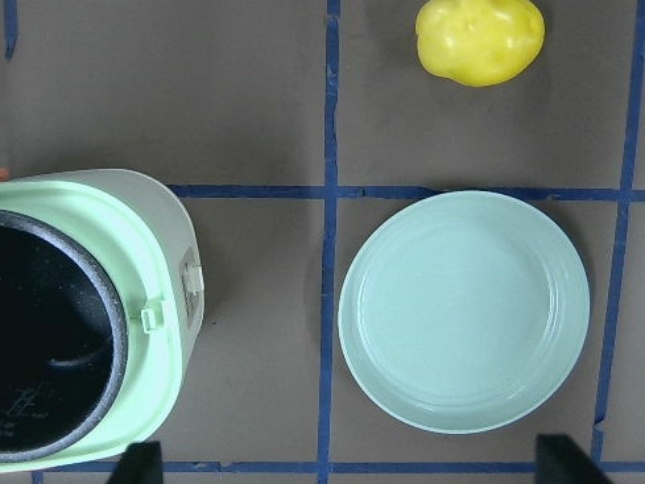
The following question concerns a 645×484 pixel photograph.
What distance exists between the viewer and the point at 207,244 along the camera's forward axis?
0.495m

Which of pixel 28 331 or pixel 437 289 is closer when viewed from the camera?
pixel 28 331

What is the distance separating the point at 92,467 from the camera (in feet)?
1.727

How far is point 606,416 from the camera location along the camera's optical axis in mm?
542

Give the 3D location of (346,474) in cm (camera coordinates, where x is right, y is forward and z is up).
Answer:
(2.1, 54.2, -20.4)

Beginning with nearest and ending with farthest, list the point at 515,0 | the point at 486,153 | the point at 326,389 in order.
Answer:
the point at 515,0 < the point at 486,153 < the point at 326,389

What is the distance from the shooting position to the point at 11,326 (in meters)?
0.442

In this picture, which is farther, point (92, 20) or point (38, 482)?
point (38, 482)

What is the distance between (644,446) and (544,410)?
99mm

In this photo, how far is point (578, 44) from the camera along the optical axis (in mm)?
476

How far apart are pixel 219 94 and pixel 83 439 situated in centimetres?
26.6

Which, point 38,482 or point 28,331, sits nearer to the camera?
point 28,331

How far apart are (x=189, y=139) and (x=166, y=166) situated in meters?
0.029

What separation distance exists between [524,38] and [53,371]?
1.342 feet

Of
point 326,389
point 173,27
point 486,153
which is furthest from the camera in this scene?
point 326,389

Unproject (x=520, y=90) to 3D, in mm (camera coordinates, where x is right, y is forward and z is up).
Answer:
(156, 481, 120)

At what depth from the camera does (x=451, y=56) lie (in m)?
0.432

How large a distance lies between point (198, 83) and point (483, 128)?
22.7cm

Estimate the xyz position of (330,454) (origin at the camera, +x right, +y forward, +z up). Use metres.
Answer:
(0.007, 0.537, -0.185)

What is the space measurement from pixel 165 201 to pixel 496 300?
0.913 ft

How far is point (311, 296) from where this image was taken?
1.666ft

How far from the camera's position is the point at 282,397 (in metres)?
0.524

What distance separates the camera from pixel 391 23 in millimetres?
466
